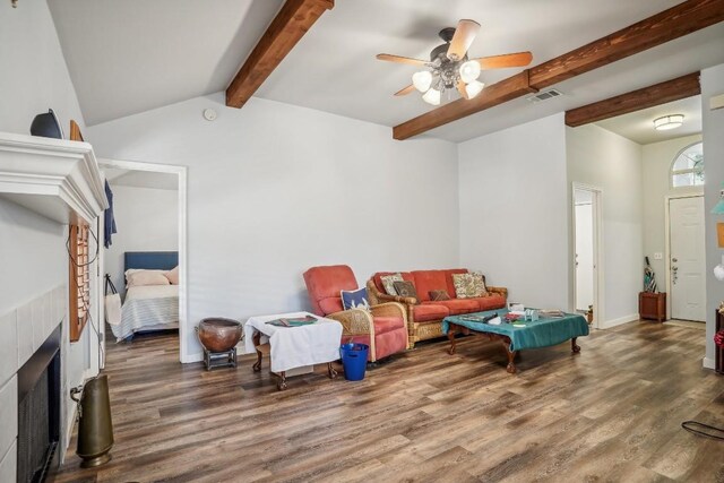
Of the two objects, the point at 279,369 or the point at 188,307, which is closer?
the point at 279,369

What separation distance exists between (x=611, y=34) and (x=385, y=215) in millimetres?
3267

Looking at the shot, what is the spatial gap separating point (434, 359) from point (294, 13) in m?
3.49

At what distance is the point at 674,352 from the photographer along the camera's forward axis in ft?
14.5

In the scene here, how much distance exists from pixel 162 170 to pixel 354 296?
244cm

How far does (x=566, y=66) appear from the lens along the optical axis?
359 centimetres

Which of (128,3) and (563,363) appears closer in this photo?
(128,3)

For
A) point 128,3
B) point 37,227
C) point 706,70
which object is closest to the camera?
point 37,227

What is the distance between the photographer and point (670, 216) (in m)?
6.33

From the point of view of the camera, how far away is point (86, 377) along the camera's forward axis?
3.68 m

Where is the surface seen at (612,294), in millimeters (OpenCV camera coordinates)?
(3822, 811, 5910)

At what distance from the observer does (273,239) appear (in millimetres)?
4652

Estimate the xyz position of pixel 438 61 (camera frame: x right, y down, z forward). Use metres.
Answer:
(0.62, -1.46, 3.15)

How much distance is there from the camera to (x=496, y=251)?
235 inches

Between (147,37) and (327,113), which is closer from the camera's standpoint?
(147,37)

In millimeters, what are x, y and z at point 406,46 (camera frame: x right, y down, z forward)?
(394, -1717, 3420)

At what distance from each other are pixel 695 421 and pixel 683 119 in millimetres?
4544

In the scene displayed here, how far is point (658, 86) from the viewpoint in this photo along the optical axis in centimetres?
428

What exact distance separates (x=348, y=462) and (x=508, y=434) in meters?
1.07

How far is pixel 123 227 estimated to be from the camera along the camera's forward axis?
7039mm

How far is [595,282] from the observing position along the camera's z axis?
18.8 ft

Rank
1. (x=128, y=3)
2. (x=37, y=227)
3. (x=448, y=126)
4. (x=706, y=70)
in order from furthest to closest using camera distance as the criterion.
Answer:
(x=448, y=126)
(x=706, y=70)
(x=128, y=3)
(x=37, y=227)

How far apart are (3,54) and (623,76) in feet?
16.3
